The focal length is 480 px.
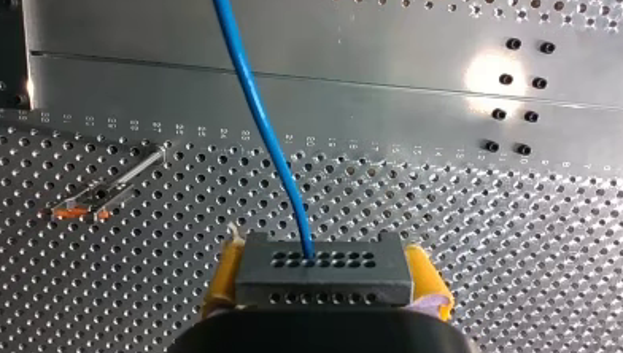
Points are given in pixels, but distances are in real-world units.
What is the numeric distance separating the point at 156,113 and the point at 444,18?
0.265 meters

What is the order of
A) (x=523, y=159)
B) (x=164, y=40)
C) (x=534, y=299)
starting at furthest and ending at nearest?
(x=534, y=299) > (x=523, y=159) > (x=164, y=40)

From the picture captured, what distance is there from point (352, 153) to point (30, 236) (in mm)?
320

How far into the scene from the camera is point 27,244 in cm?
46.9

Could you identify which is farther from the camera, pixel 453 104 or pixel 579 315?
pixel 579 315

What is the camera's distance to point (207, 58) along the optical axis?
42.1 centimetres

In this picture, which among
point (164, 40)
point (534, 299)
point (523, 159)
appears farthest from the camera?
point (534, 299)

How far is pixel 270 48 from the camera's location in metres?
0.419

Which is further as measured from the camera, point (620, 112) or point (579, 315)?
point (579, 315)

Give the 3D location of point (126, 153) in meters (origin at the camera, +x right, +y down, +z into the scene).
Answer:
(-0.170, -0.021, 0.445)

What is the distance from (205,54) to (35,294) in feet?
0.982

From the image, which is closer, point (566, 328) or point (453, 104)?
point (453, 104)

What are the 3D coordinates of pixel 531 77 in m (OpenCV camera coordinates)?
(0.195, -0.088, 0.425)

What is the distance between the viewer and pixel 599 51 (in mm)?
419

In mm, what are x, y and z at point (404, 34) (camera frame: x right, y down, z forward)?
(80, -122, 416)

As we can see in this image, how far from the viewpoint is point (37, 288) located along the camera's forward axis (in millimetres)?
483

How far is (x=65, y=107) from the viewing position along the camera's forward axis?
43.3cm

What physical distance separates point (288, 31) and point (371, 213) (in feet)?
0.605

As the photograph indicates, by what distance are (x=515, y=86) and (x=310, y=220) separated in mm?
222

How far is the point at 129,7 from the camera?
0.411 m

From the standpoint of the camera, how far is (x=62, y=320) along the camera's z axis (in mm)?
493

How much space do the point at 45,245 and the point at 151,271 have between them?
0.104 m

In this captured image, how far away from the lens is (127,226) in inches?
18.29
